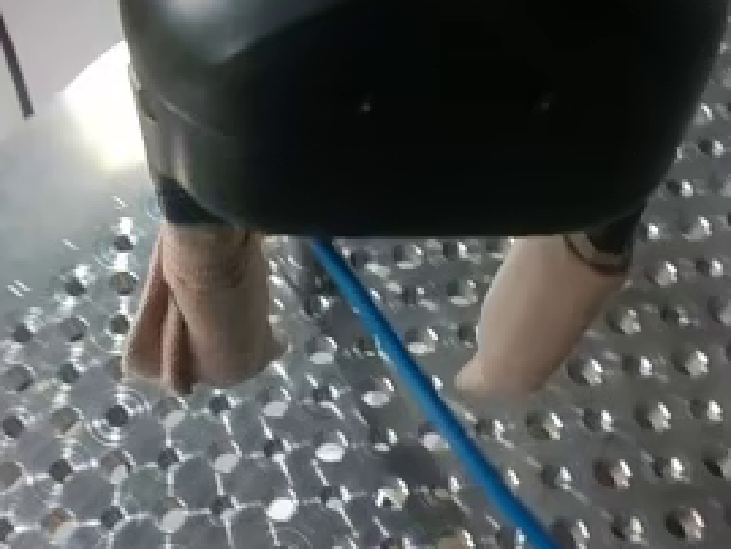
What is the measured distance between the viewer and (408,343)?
23.2cm

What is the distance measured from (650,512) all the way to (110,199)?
0.18m

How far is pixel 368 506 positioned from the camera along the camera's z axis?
208 millimetres

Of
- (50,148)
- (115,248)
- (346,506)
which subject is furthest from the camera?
(50,148)

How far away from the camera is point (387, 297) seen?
0.785ft

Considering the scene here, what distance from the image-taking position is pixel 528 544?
7.95 inches

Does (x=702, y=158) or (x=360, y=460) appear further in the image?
(x=702, y=158)

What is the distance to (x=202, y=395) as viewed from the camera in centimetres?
22.4

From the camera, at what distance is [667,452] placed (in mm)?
214

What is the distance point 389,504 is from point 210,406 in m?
0.06

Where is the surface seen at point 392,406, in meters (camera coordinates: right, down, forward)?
(0.007, 0.036, 0.222)

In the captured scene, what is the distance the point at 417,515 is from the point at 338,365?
1.83 inches

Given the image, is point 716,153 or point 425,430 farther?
point 716,153

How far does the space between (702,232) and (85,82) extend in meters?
0.21

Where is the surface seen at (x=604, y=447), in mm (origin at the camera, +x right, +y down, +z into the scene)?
(62, 45, 215)

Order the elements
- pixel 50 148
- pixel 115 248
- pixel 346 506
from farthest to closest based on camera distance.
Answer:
pixel 50 148 > pixel 115 248 > pixel 346 506

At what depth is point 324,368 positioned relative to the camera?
0.747 ft

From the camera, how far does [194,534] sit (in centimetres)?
20.5

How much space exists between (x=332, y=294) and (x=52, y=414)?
0.09 m

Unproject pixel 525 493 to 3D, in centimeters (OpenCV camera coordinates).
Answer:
(4.0, 5.5, 20.9)

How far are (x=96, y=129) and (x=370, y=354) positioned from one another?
0.12m

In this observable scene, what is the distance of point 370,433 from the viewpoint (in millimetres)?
218

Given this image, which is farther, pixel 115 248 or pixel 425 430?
pixel 115 248
